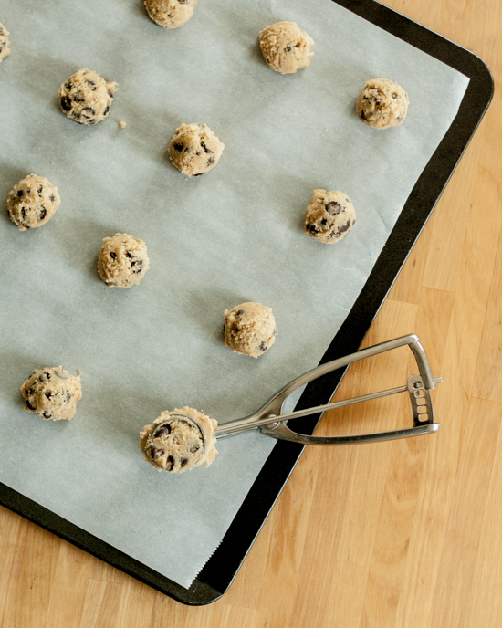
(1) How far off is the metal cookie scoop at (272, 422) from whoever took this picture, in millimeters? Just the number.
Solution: 535
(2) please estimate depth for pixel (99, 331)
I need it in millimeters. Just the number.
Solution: 563
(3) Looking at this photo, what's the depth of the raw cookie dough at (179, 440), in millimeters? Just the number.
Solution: 535
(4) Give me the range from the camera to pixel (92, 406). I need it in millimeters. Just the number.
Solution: 558
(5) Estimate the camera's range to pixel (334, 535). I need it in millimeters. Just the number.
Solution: 575
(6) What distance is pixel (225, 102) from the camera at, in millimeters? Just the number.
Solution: 579
